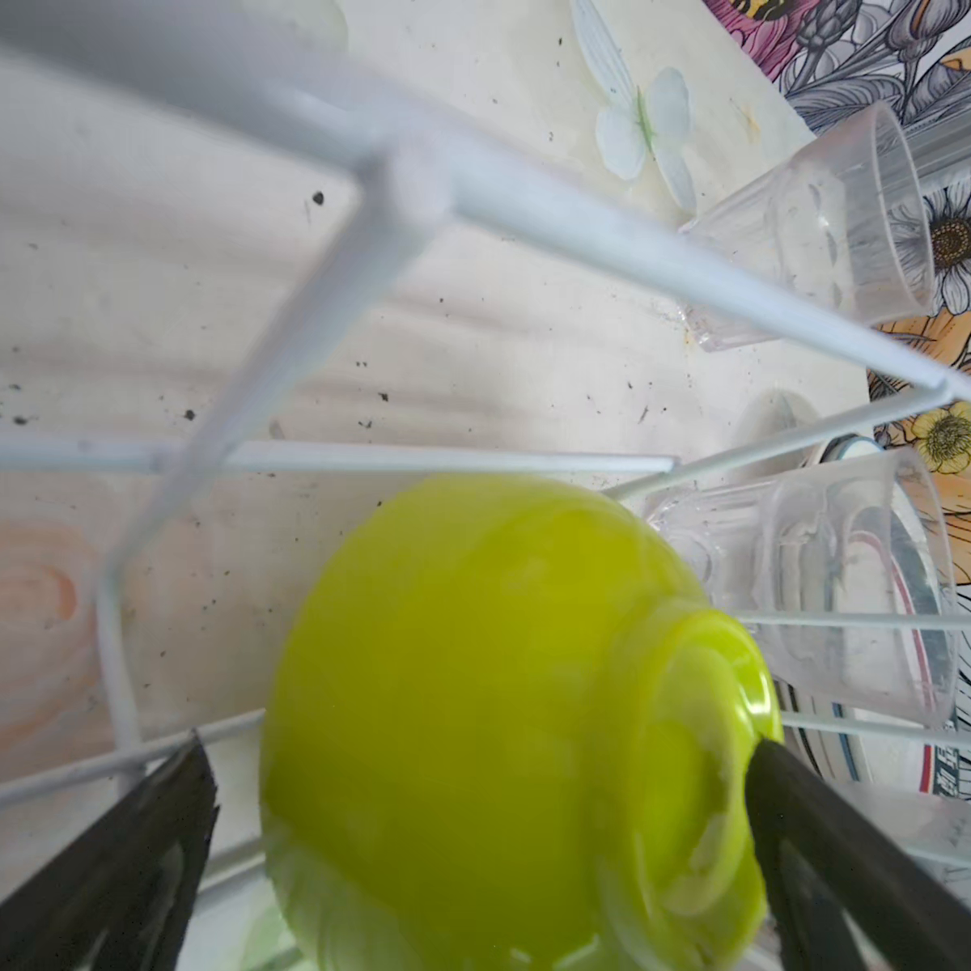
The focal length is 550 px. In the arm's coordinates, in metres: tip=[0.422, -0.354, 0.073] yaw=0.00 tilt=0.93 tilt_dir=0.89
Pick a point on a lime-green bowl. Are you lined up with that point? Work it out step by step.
Lime-green bowl: at (520, 716)
Where the gripper would land if it went straight down: (477, 783)
Gap right in the image ≈ -0.009 m, after correcting for the viewing angle (in raw pixels, the point is right of the landing spot)
Gap up in the image ≈ 0.014 m
Image right, in the arm's axes = (cos(yaw), sin(yaw)) = (cos(0.00), sin(0.00)) = (1.000, 0.000)
Image up, in the arm's axes = (-sin(yaw), cos(yaw)) = (0.000, 1.000)
Move = gap right * image right + gap up * image up = -0.009 * (1.000, 0.000) + 0.014 * (0.000, 1.000) = (-0.009, 0.014) m
Goal = tip + move = (0.422, -0.354) + (-0.009, 0.014) = (0.413, -0.340) m
Distance to move = sqrt((-0.009)^2 + 0.014^2) = 0.017 m
Lined up (within 0.02 m)? 0.017 < 0.02, so yes
